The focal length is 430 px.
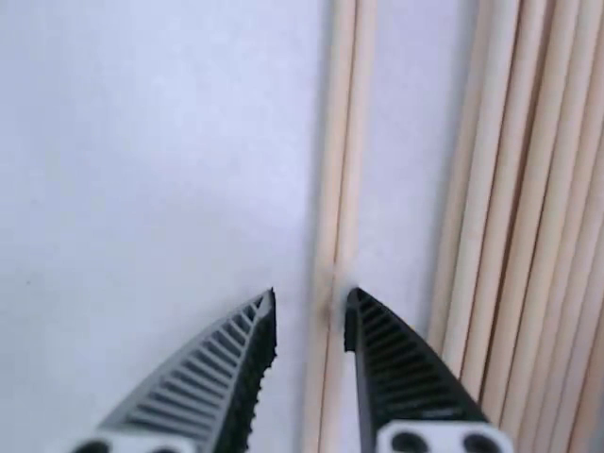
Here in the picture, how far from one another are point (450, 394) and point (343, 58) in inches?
3.63

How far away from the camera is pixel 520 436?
0.136 metres

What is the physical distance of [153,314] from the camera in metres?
0.138

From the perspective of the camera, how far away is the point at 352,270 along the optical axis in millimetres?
133

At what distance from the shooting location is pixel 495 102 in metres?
0.123

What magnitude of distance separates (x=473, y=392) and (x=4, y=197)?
0.159 m

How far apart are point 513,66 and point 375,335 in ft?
0.283

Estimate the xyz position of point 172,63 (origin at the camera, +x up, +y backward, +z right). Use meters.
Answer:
(0.048, -0.127, -0.039)

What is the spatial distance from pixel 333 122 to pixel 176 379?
81 mm

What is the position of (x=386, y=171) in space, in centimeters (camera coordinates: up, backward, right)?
(1.7, -12.8, 2.5)

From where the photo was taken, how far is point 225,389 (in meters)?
0.091

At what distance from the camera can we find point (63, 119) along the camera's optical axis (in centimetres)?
13.1

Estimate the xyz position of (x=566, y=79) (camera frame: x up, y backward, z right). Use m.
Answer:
(0.042, -0.122, 0.076)

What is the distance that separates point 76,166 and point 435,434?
12.3 cm

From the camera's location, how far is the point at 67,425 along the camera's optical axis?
14.5cm

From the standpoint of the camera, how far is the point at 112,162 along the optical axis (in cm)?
13.2

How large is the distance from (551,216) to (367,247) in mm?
54

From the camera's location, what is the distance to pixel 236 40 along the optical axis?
12.5 centimetres
